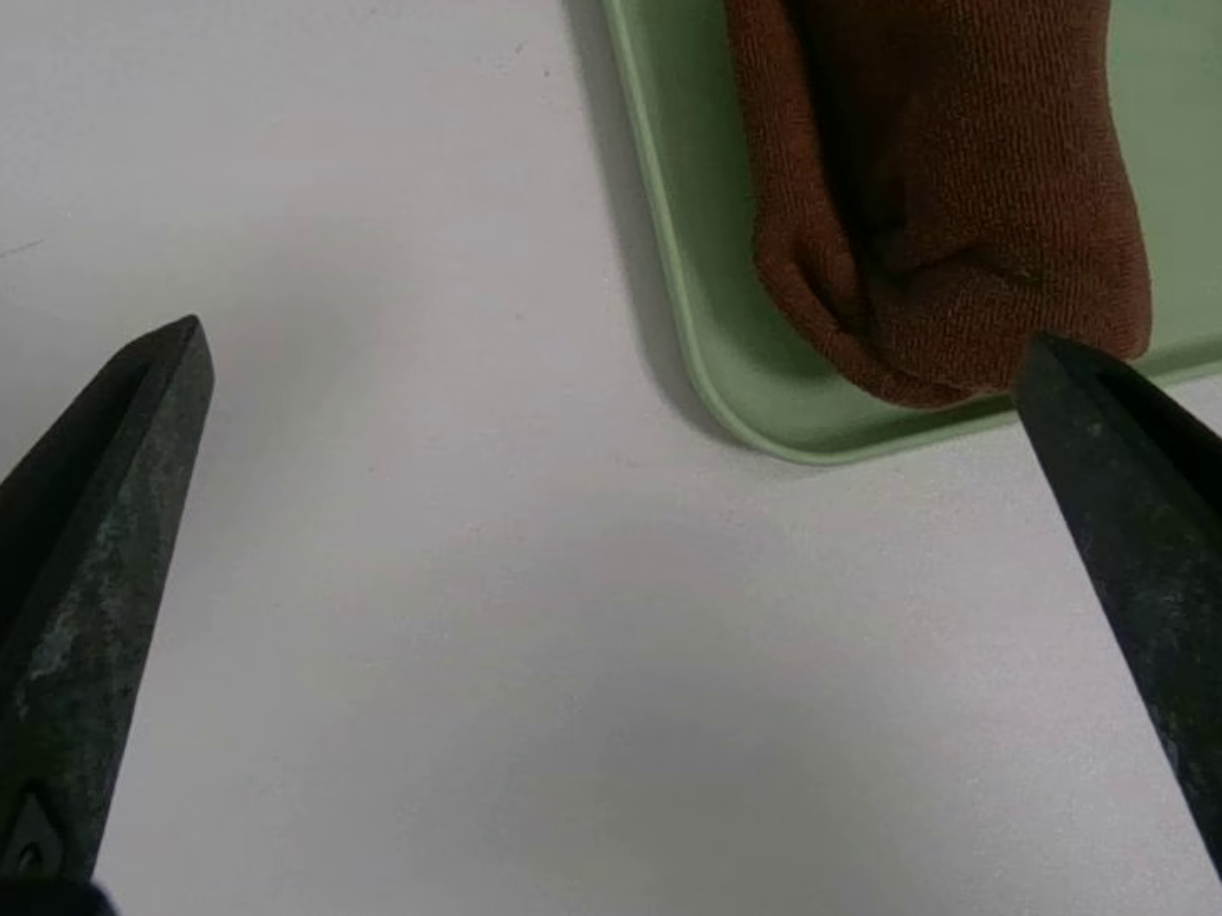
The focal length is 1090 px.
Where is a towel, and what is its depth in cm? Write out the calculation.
Position in the image: (930, 118)
Edges: (744, 119), (1108, 78)
Size in pixels = sqrt((1108 - 744)^2 + (119 - 78)^2) = 366 px
Real size ≈ 7.2 cm
Depth = focal length * real size / size in pixels = 1090 * 7.2 / 366 = 21.4 cm
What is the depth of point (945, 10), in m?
0.21
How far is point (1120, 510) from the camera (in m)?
0.10
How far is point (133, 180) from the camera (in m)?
0.25
